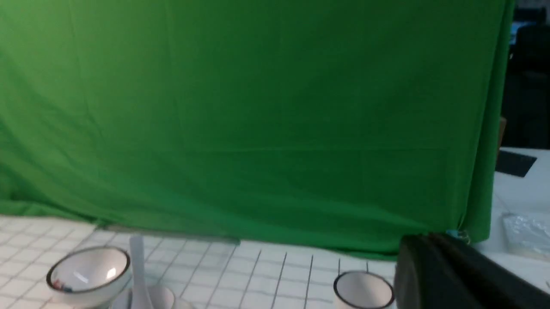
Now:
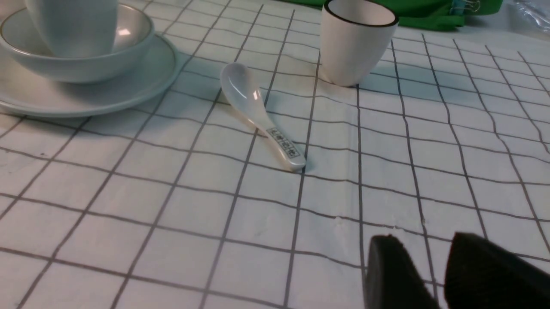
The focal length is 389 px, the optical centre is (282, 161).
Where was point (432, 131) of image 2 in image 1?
out of view
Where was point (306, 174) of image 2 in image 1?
out of view
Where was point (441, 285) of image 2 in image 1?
out of view
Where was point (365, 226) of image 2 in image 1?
out of view
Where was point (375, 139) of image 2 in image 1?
out of view
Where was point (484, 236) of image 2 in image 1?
out of view
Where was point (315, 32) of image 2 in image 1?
[331, 282]
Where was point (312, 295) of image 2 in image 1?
out of view
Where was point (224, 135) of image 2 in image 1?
out of view
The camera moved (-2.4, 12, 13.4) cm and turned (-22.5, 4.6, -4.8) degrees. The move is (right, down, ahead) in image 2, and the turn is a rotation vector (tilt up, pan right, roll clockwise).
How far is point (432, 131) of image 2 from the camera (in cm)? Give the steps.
Same point in image 1: out of view, so can't triangulate
Depth ~ 40.2 cm
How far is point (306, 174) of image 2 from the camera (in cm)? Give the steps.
Same point in image 1: out of view, so can't triangulate
Depth ~ 32.9 cm
